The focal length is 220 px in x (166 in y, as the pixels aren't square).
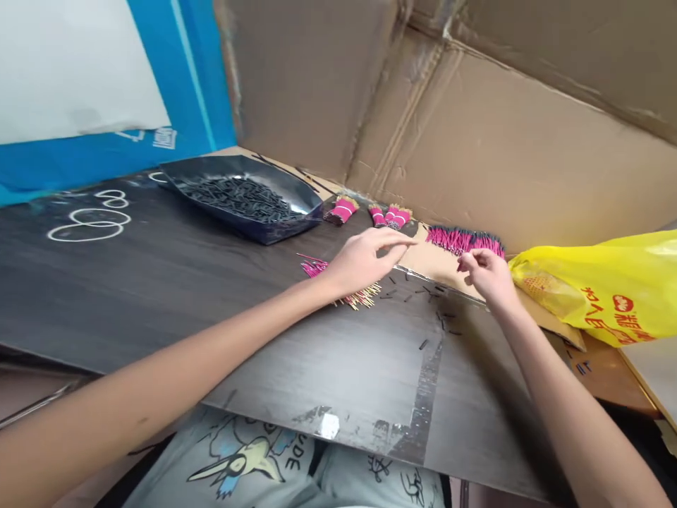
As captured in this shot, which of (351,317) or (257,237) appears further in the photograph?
(257,237)

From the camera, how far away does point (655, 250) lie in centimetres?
17.0

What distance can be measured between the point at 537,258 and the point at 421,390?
16.28 inches

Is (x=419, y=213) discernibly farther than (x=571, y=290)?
Yes

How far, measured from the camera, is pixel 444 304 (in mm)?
354

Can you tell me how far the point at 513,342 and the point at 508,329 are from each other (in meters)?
0.023

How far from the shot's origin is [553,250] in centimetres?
34.7

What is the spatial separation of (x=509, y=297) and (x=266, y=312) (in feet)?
0.902

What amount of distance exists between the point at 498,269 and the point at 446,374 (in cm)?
20.0

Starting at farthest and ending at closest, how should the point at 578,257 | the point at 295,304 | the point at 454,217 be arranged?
the point at 454,217 → the point at 578,257 → the point at 295,304

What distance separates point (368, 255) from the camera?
0.846ft

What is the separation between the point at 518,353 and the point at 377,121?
0.575 meters

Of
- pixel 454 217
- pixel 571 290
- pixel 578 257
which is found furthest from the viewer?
pixel 454 217

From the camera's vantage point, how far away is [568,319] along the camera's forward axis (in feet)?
1.107

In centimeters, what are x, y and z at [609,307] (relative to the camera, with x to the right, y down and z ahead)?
(42.1, 11.7, 24.1)

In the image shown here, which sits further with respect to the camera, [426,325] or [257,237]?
[257,237]

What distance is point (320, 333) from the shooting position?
0.969ft

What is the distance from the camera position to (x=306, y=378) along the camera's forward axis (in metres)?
0.256

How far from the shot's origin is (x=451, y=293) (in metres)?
0.372

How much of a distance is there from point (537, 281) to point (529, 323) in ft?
0.801

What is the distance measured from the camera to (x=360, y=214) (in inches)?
20.91

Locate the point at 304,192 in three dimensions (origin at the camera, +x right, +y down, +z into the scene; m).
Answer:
(-0.056, -0.149, 0.444)

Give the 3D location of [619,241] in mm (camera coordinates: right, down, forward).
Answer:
(418, -26, 225)
